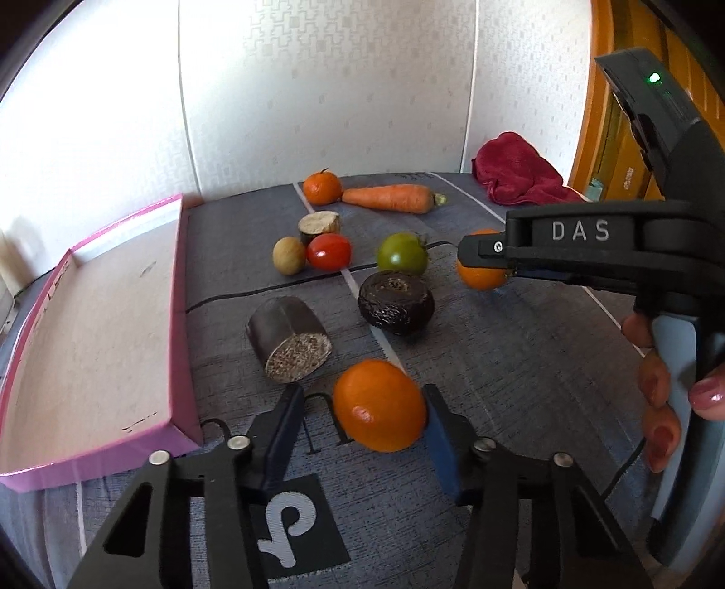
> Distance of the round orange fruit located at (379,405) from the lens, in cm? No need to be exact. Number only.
9
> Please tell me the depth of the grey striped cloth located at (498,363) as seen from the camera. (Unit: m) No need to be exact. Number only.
0.14
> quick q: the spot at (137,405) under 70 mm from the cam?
nope
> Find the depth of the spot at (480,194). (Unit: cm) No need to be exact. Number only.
32
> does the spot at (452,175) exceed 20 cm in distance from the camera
yep
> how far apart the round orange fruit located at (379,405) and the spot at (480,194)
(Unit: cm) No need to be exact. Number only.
33
